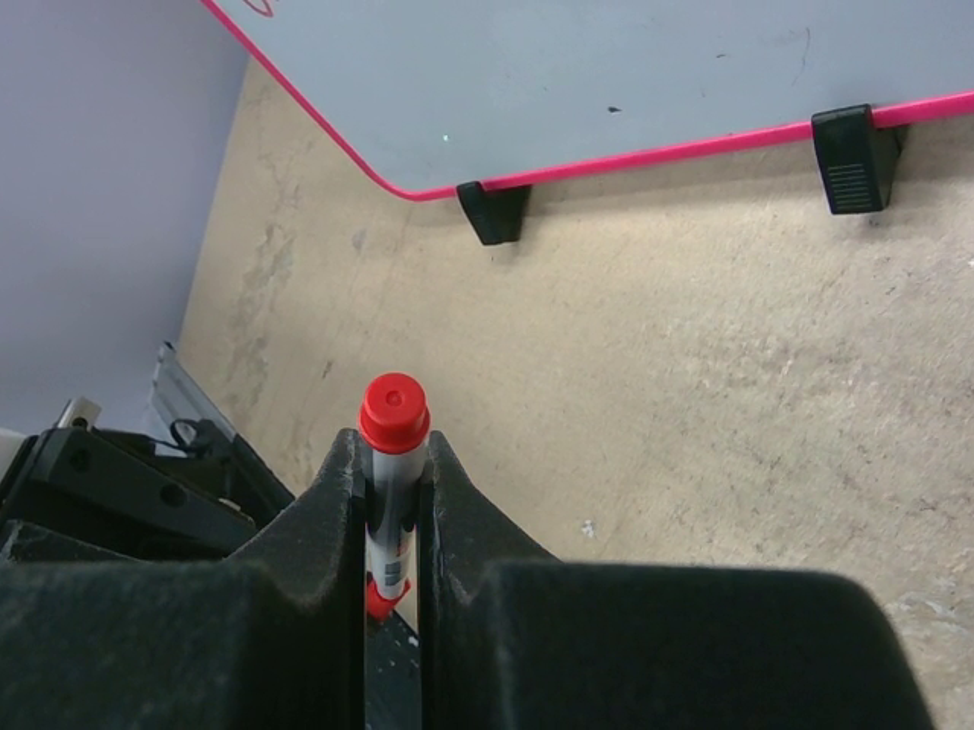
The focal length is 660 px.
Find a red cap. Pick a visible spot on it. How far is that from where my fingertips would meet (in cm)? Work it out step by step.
Where the fingertips would meet: at (393, 491), depth ≈ 14.8 cm
Red cap: at (391, 414), depth ≈ 10.9 cm
Forward = object depth − fingertip depth = 10.9 − 14.8 = -3.9 cm
Right of the fingertips ≈ 0.0 cm
Down from the fingertips ≈ -2.0 cm
Distance = √(forward² + right² + down²) = √((-3.9)² + 0.0² + (-2.0)²) = 4.4 cm
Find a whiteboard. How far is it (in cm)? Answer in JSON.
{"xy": [509, 92], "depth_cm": 24.0}
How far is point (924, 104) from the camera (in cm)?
16.1
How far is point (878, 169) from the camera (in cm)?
17.4
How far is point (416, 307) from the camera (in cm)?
37.1
